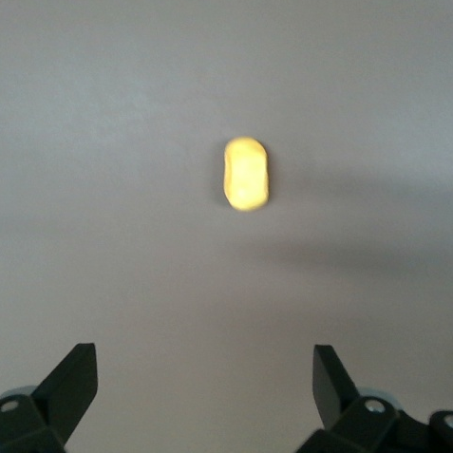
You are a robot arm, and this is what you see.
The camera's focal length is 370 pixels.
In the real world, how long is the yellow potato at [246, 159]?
Maybe 0.088 m.
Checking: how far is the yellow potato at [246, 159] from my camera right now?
Close to 0.436 m.
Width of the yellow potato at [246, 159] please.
I'd put it at 0.053 m.
